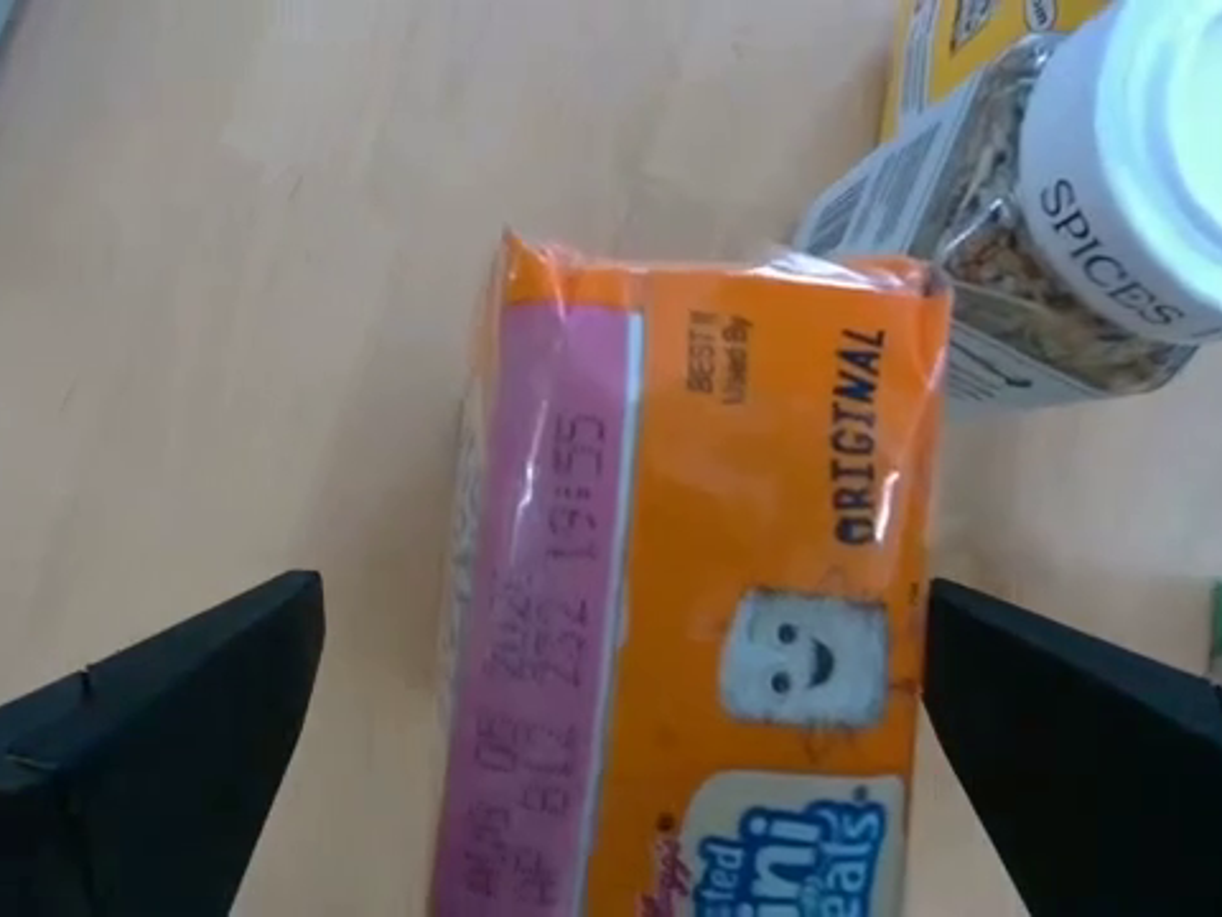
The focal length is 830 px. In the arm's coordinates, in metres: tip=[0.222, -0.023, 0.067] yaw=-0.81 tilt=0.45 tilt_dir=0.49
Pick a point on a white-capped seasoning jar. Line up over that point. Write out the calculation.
White-capped seasoning jar: at (1113, 187)
Going straight down, the gripper lands at: (610, 610)
Error right in the image ≈ 0.050 m
Error up in the image ≈ 0.048 m
Image right, in the arm's axes = (cos(yaw), sin(yaw)) = (cos(-0.81), sin(-0.81)) = (0.689, -0.724)
Image up, in the arm's axes = (-sin(yaw), cos(yaw)) = (0.724, 0.689)
Move = error right * image right + error up * image up = 0.050 * (0.689, -0.724) + 0.048 * (0.724, 0.689) = (0.069, -0.003) m
Goal = tip + move = (0.222, -0.023) + (0.069, -0.003) = (0.291, -0.026) m
Length of the move = sqrt(0.069^2 + (-0.003)^2) = 0.069 m
Lined up before moving (within 0.02 m)? 0.069 >= 0.02, so no
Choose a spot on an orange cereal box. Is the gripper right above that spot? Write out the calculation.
Orange cereal box: at (683, 635)
Going straight down, the gripper lands at: (610, 610)
Error right in the image ≈ -0.004 m
Error up in the image ≈ 0.003 m
Image right, in the arm's axes = (cos(yaw), sin(yaw)) = (cos(-0.81), sin(-0.81)) = (0.689, -0.724)
Image up, in the arm's axes = (-sin(yaw), cos(yaw)) = (0.724, 0.689)
Move = error right * image right + error up * image up = -0.004 * (0.689, -0.724) + 0.003 * (0.724, 0.689) = (-0.001, 0.005) m
Goal = tip + move = (0.222, -0.023) + (-0.001, 0.005) = (0.221, -0.018) m
Length of the move = sqrt((-0.001)^2 + 0.005^2) = 0.005 m
Lined up (within 0.02 m)? 0.005 < 0.02, so yes
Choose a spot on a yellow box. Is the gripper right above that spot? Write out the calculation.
Yellow box: at (930, 39)
Going straight down, the gripper lands at: (610, 610)
Error right in the image ≈ 0.083 m
Error up in the image ≈ 0.117 m
Image right, in the arm's axes = (cos(yaw), sin(yaw)) = (cos(-0.81), sin(-0.81)) = (0.689, -0.724)
Image up, in the arm's axes = (-sin(yaw), cos(yaw)) = (0.724, 0.689)
Move = error right * image right + error up * image up = 0.083 * (0.689, -0.724) + 0.117 * (0.724, 0.689) = (0.142, 0.021) m
Goal = tip + move = (0.222, -0.023) + (0.142, 0.021) = (0.364, -0.002) m
Length of the move = sqrt(0.142^2 + 0.021^2) = 0.144 m
Lined up (within 0.02 m)? 0.144 >= 0.02, so no
